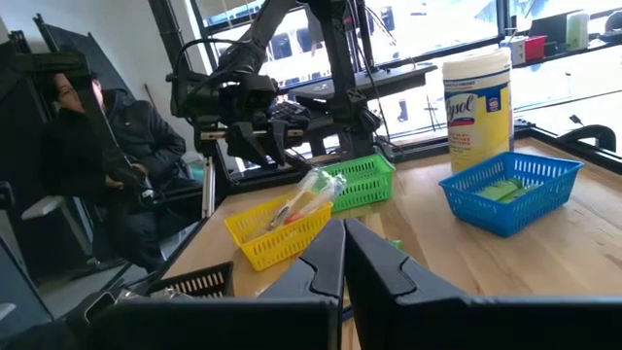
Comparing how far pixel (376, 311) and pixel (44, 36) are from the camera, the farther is pixel (44, 36).
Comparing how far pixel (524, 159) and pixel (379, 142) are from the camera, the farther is pixel (379, 142).
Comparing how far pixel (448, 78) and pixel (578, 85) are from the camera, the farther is pixel (578, 85).
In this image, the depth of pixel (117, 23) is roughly three hundred two centimetres.
